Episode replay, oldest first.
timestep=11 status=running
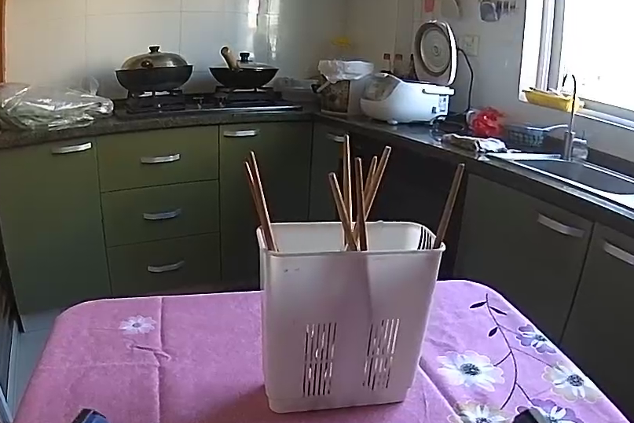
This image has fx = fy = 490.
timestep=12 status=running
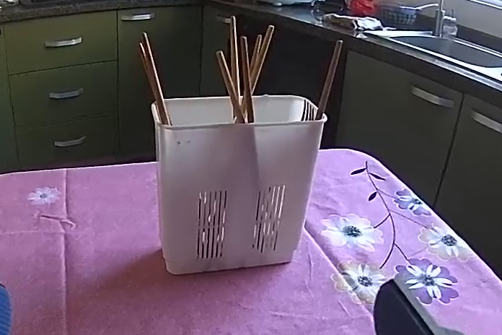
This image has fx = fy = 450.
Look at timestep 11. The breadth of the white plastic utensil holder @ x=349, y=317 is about 0.135 m.
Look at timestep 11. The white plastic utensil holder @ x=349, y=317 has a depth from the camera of 0.380 m.
